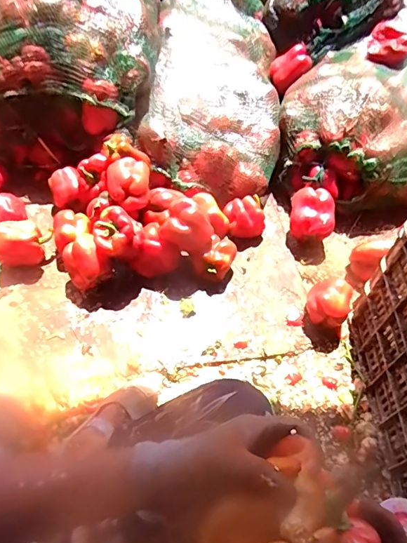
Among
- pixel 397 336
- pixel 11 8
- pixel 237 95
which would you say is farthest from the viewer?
pixel 237 95

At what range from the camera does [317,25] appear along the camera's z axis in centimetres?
129.1

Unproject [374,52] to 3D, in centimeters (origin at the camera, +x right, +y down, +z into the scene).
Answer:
(45.4, -56.5, 119.6)

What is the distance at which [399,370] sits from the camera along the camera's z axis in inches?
28.25

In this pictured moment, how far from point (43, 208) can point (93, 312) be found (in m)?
0.364

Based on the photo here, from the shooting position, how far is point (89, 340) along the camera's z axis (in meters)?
0.855

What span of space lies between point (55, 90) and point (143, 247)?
0.438m

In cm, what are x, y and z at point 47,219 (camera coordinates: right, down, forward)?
(-40.2, -12.3, 108.3)

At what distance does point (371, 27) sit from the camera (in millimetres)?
1318

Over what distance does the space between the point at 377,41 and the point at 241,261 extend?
70.4 centimetres

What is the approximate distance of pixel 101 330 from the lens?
0.872m

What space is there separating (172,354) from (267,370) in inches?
8.06

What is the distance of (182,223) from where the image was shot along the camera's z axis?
0.872 meters

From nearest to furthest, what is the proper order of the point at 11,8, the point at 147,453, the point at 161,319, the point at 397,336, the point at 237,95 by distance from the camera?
the point at 147,453, the point at 397,336, the point at 161,319, the point at 11,8, the point at 237,95

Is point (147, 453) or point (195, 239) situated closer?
point (147, 453)

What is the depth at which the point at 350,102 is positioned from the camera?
107.0cm

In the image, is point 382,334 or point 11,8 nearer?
point 382,334

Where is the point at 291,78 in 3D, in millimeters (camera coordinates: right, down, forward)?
(248, -530, 1259)

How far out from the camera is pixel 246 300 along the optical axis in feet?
3.078

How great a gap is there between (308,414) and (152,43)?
99.0cm

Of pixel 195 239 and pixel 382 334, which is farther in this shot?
pixel 195 239

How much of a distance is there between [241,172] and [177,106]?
9.08 inches

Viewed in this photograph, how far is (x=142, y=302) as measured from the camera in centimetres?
91.7
